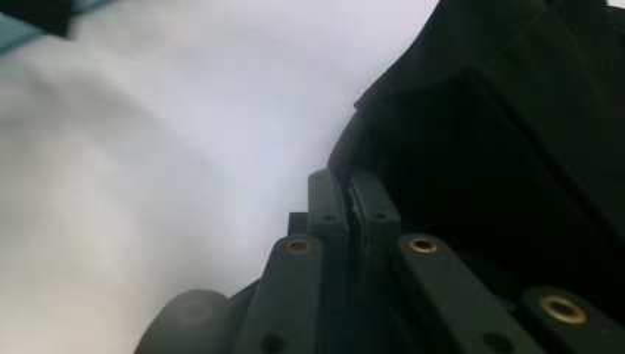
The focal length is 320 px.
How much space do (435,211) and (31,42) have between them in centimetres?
26.3

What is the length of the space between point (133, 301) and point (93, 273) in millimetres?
22

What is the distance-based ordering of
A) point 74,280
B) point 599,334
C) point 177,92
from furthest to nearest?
point 177,92 > point 74,280 > point 599,334

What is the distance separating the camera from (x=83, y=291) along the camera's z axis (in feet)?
0.391

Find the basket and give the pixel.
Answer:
[15,34]

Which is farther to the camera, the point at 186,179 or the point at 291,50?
the point at 291,50

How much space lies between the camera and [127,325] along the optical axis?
0.112 metres

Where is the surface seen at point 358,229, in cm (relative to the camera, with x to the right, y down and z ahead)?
(1.2, 1.4, 8.3)

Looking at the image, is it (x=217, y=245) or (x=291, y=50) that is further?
(x=291, y=50)

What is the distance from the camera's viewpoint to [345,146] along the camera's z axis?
125 mm

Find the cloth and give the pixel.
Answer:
[516,148]

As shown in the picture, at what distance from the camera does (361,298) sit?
0.268 ft

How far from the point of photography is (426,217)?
0.381ft

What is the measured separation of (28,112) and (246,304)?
0.620 feet

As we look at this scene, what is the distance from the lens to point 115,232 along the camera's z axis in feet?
0.429

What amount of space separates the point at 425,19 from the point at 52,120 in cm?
21.2

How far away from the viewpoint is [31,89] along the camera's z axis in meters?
0.183

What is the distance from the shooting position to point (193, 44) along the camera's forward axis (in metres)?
0.191

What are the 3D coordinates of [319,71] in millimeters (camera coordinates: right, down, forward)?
(4, -56, 170)
